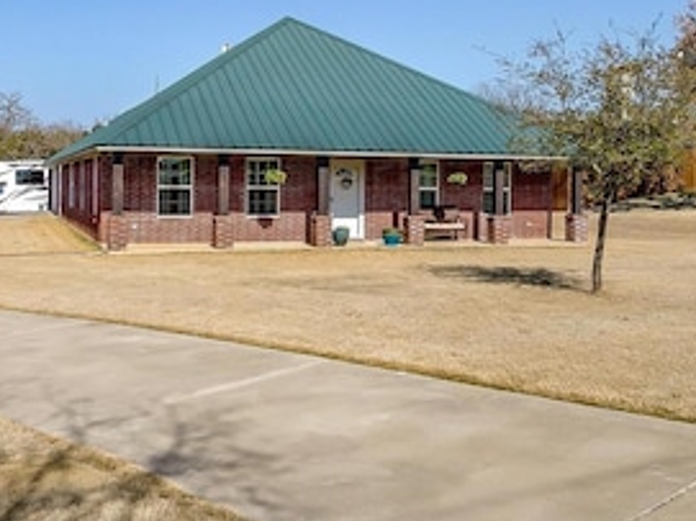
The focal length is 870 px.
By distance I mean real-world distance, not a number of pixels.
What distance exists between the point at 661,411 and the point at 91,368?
4.98 meters

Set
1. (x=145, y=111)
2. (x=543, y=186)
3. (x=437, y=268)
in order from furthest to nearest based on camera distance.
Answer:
(x=543, y=186) > (x=145, y=111) > (x=437, y=268)

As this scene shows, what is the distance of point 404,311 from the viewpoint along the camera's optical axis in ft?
40.1

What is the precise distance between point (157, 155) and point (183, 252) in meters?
2.64

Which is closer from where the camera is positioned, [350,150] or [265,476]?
[265,476]

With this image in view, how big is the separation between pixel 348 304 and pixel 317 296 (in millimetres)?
1057

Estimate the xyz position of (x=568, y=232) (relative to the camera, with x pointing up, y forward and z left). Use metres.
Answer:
(0.90, 27.07, -6.54)

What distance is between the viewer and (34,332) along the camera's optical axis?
10.3 metres

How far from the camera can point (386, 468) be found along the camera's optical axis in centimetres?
560

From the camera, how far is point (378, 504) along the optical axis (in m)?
5.01

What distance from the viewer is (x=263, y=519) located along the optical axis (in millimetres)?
4720

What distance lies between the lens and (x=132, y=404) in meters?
7.00

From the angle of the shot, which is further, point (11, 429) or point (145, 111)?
point (145, 111)

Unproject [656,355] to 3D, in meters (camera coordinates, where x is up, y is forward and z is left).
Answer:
(-0.93, 9.30, -3.07)

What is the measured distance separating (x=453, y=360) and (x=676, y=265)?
12248 millimetres

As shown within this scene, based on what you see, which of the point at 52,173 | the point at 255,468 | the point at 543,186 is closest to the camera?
the point at 255,468

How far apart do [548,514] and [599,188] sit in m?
10.0

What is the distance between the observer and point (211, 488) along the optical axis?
16.9 ft

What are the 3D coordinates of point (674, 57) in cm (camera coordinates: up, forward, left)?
(330, 1451, -523)

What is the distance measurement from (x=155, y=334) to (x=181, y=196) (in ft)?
42.4

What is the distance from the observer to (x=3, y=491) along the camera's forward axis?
4965 millimetres

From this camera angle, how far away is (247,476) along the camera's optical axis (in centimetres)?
539

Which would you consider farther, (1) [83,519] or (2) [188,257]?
(2) [188,257]
